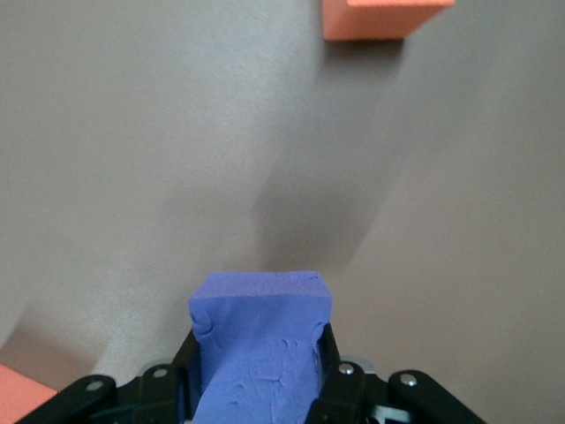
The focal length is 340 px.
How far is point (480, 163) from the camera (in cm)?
25.8
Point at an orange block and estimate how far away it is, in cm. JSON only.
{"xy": [350, 19], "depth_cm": 19.6}
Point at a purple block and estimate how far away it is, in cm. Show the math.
Location: (258, 321)
Opposite edges: (200, 347), (317, 347)
Apparent size = 317 - 200 = 117 px
Actual size ~ 4.6 cm
Distance from the camera = focal length * actual size / apparent size = 340 * 4.6 / 117 = 13.4 cm
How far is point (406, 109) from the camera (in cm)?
24.6
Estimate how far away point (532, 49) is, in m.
0.248
